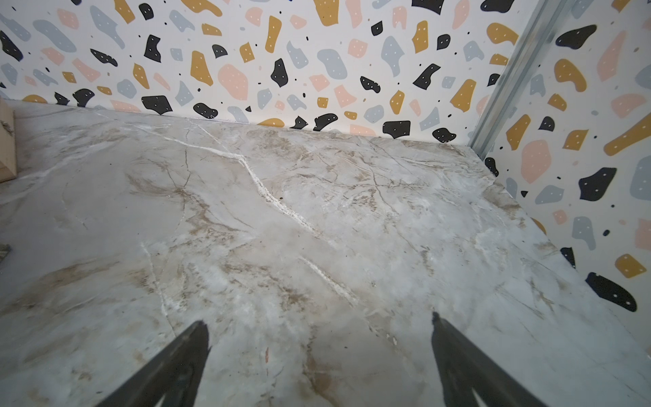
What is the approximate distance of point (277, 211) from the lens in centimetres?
27.2

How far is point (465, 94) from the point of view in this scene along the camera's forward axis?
16.73 inches

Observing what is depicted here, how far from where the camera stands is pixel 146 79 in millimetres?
444

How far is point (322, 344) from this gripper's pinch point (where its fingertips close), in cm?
9.2

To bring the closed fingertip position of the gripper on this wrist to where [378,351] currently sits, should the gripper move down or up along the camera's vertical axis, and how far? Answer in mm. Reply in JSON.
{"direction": "down", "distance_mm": 54}

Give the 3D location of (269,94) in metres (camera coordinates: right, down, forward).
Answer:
(-0.100, -0.196, 0.449)

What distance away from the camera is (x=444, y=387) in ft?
0.285

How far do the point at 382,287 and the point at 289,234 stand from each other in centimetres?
10.7

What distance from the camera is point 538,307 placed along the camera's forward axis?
0.206 metres

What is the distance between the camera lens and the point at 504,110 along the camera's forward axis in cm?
41.1

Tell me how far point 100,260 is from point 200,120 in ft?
0.991

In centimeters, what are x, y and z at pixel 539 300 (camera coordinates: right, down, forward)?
(20.3, 8.6, 21.1)

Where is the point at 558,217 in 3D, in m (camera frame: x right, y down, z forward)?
(0.333, 0.021, 0.318)

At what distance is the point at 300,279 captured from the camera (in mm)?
210

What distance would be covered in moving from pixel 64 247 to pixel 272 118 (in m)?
0.359

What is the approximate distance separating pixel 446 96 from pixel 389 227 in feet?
1.014

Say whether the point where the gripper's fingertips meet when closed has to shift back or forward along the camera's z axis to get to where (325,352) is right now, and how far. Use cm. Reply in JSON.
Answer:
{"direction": "forward", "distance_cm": 7.3}

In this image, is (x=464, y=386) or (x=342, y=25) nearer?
(x=464, y=386)

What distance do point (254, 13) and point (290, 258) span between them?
0.379 m

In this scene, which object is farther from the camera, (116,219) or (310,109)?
(310,109)

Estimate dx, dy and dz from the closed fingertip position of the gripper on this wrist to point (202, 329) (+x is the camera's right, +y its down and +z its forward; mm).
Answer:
(-48, -3, -4)

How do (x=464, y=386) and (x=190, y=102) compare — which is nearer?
(x=464, y=386)

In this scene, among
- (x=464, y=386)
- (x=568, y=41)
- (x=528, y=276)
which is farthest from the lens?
(x=568, y=41)

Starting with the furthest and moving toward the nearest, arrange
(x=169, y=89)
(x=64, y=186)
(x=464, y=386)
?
(x=169, y=89) → (x=64, y=186) → (x=464, y=386)

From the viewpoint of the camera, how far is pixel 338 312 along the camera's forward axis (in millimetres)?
190

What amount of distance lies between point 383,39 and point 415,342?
1.353 ft

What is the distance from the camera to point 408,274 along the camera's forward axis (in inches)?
8.71
